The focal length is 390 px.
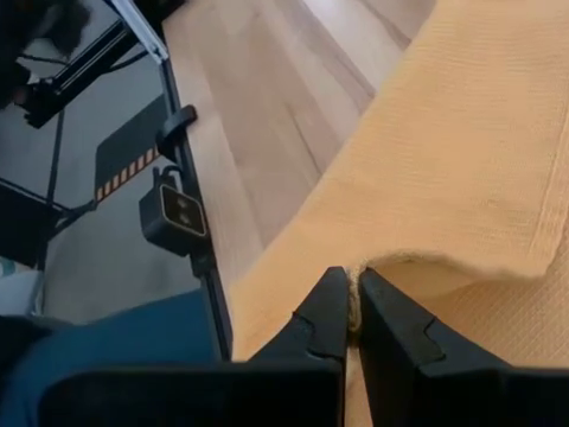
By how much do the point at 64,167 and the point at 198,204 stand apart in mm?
2606

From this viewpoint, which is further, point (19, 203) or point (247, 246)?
point (19, 203)

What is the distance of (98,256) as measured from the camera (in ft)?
6.303

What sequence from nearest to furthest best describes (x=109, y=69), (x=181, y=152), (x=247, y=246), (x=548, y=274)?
(x=548, y=274)
(x=247, y=246)
(x=181, y=152)
(x=109, y=69)

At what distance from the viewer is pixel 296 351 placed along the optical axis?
0.061 metres

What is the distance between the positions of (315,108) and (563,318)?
245mm

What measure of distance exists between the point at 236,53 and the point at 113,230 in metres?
1.719

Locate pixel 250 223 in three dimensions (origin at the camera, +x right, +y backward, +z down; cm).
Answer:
(-2.7, -32.3, 0.8)

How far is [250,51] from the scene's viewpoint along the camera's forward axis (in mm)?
438

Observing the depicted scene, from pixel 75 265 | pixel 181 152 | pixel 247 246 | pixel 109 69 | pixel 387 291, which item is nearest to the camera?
pixel 387 291

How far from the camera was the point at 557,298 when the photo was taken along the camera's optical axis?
18.2 centimetres

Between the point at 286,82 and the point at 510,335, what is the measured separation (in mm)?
294

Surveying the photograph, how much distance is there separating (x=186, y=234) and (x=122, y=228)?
174.4 cm

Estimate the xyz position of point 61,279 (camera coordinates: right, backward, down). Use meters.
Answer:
(-1.113, -2.023, 0.330)

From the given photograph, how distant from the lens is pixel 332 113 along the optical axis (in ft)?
1.068

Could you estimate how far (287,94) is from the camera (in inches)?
14.54

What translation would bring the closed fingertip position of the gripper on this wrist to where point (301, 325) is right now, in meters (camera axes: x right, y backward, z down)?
(-0.018, 0.038, 0.001)

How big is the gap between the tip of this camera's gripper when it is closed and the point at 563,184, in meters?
0.168

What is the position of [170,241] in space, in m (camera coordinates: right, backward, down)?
(-0.090, -0.315, 0.022)

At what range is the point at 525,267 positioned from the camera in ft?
0.629

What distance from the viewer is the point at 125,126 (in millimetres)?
2385

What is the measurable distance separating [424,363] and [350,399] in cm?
18.0

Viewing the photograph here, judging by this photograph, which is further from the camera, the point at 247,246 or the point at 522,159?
the point at 247,246

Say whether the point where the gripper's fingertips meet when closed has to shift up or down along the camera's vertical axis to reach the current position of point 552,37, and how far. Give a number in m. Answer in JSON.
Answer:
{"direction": "up", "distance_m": 0.138}

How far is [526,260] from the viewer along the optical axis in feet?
0.633

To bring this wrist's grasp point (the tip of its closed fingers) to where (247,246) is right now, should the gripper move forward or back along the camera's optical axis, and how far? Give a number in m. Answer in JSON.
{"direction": "forward", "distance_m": 0.207}
